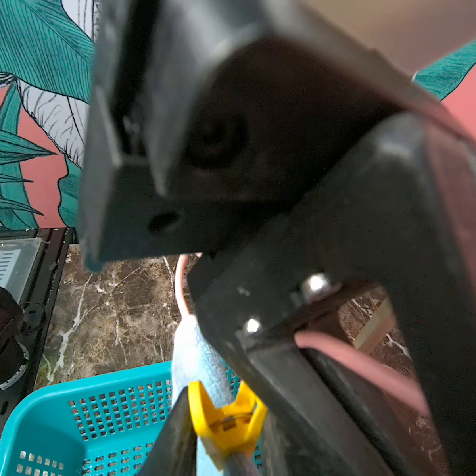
Input: If the gripper moves 200 mm in the direction it points, is it still short of the teal basket @ (85, 427), or not? True or false?
Output: false
Input: Operator question: how far should I jog the arm left/right and up/down to center on the teal basket @ (85, 427) in millimeters?
Output: 171 mm to the left, 239 mm down
